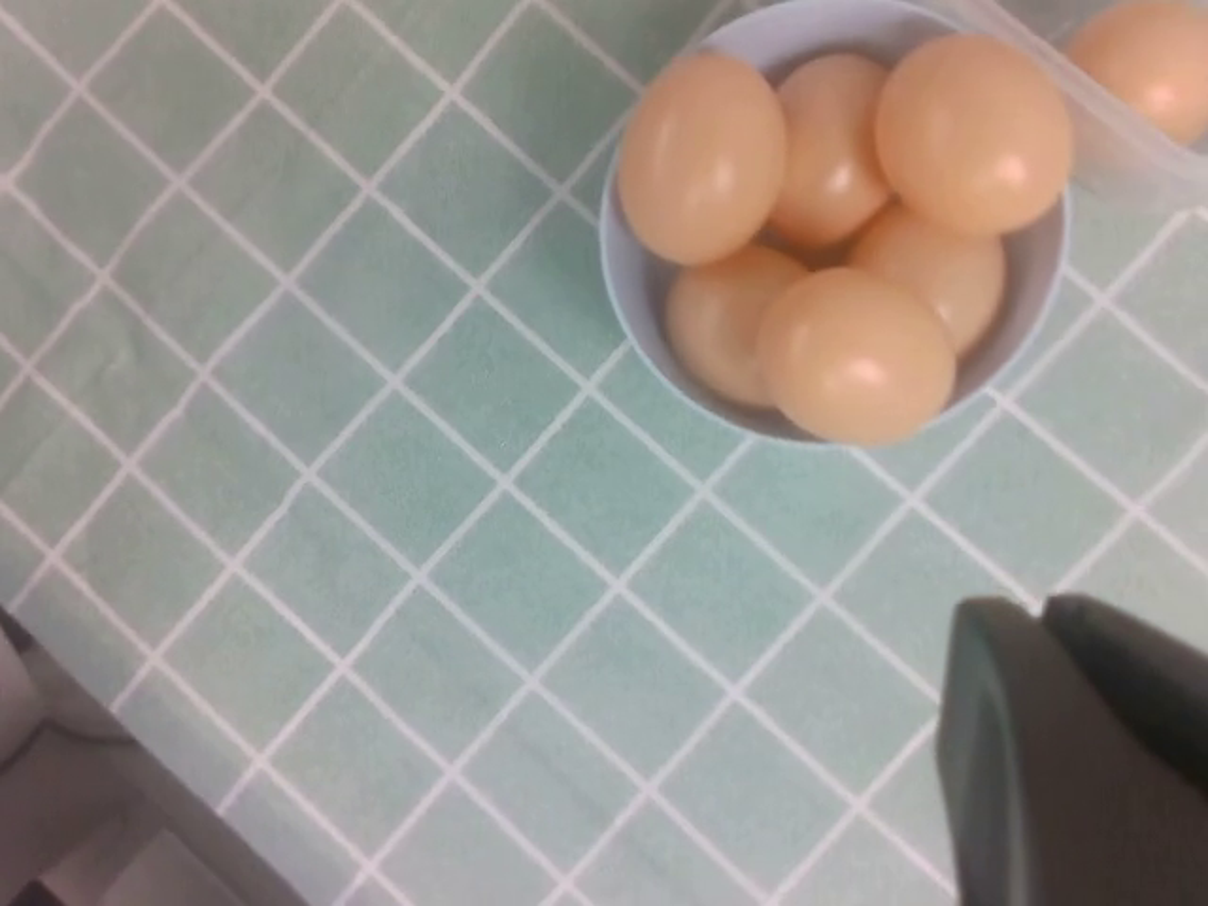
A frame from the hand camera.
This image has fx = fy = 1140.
the egg @ (706, 133) est. width ... 42 millimetres
the egg @ (706, 133)–the bowl @ (782, 36) distance ... 50 millimetres
